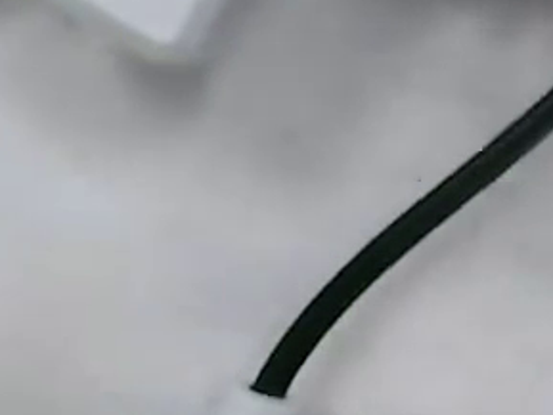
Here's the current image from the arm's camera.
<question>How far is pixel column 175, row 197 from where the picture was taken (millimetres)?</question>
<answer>Approximately 129 millimetres.</answer>
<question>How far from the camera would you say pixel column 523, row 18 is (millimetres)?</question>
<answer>Approximately 114 millimetres.</answer>
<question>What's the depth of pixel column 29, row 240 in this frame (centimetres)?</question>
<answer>Approximately 13.5 centimetres.</answer>
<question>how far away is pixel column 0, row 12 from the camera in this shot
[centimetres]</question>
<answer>Approximately 12.8 centimetres.</answer>
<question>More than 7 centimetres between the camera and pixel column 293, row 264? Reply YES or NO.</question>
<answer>YES.</answer>
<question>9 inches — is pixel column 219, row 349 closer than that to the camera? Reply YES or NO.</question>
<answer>YES.</answer>
